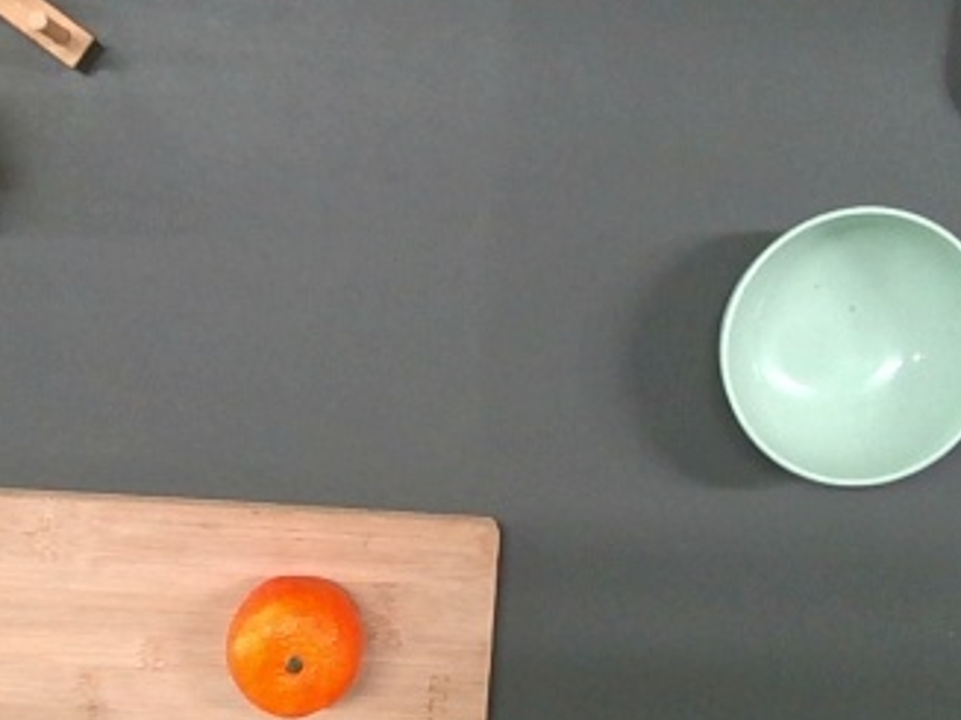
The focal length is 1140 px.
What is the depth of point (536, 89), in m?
0.581
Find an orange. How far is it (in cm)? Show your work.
Position in the image: (295, 648)
Edges: (296, 577), (296, 718)
Apparent span = 718 - 577 = 141 px
True span ≈ 6.9 cm
Depth = focal length * true span / apparent span = 1140 * 6.9 / 141 = 55.8 cm
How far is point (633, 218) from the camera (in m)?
0.589
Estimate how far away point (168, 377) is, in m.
0.602
